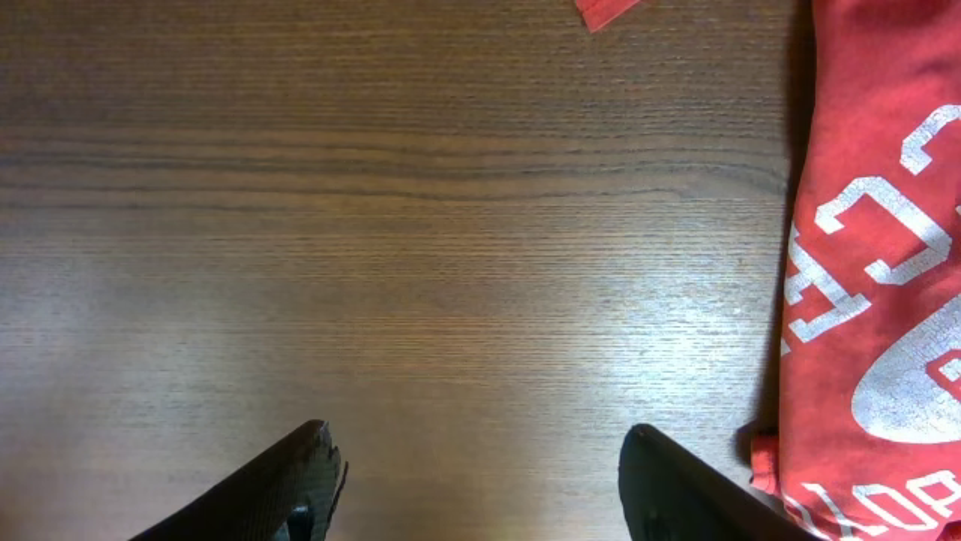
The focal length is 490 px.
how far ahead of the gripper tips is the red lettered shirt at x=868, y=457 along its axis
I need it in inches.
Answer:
4.0 in
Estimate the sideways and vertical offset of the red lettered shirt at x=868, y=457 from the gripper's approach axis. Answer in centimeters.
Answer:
Right by 18.6 cm, then down by 10.5 cm
